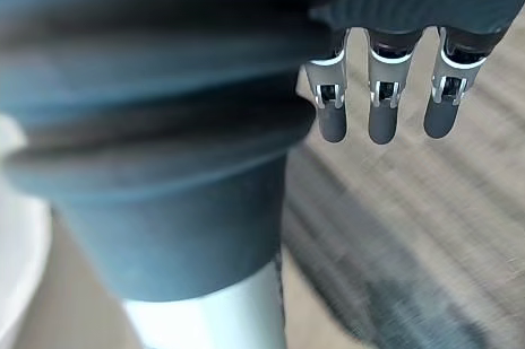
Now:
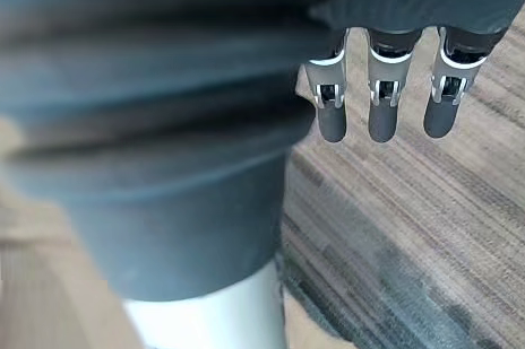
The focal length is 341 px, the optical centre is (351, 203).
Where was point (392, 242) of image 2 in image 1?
[409, 253]
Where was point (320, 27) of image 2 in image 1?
on the gripper
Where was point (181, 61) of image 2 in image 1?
on the gripper
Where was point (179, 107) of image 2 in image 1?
on the gripper
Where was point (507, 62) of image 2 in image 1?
out of view
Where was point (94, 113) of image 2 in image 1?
on the gripper
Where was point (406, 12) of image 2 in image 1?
on the gripper
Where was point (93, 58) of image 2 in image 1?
on the gripper
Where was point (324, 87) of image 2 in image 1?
on the gripper
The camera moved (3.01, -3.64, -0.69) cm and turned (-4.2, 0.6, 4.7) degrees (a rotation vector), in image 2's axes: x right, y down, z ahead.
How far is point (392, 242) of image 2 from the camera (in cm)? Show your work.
Same point in image 1: (409, 253)
Lens distortion: small
Without the rotation = (409, 253) rotated by (4.2, -0.6, -4.7) degrees = (408, 223)
Parallax in y = 223 - 242 = -19 px
Pixels from centre = 223 - 203 = 20 px
Depth = (focal length * move down - pixels from centre * move ahead) / parallax = (341 * (-3.64) - 20 * (-0.69)) / (-19) = (-1241.24 - (-13.8)) / (-19) = -1227.44 / (-19) = 64.6 cm
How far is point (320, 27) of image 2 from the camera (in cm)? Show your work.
Same point in image 1: it moves with the camera, so can't triangulate
Estimated depth: about 5.9 cm
